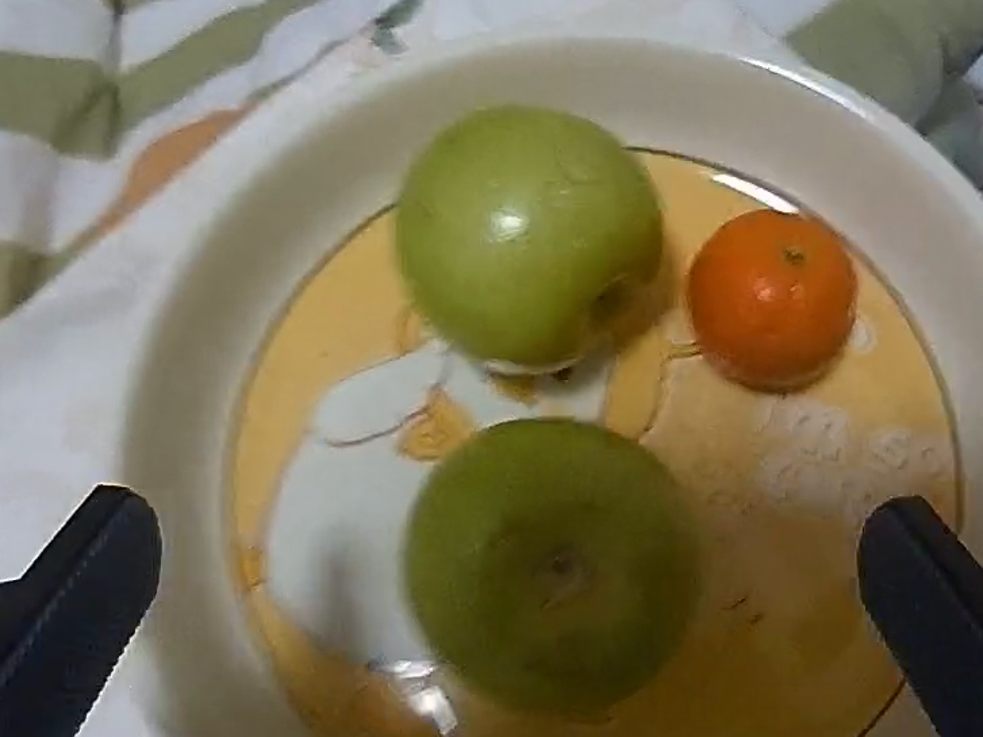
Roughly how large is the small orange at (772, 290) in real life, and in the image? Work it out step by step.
Real span: about 3.7 cm
Edge pixels: (772, 210), (772, 388)
Apparent span = 388 - 210 = 178 px
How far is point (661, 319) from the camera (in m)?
0.188
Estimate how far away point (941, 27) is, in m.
0.398
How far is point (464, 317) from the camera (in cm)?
15.6
